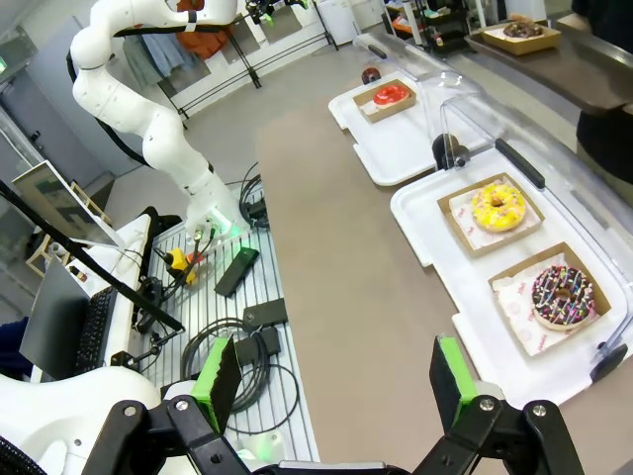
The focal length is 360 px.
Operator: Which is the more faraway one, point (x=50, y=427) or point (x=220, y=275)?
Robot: point (x=220, y=275)
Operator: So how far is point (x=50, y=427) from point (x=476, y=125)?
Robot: 64.7 cm
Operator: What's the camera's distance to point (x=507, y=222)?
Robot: 51.2 cm
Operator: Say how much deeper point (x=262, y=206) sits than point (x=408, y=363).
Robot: 56.5 cm
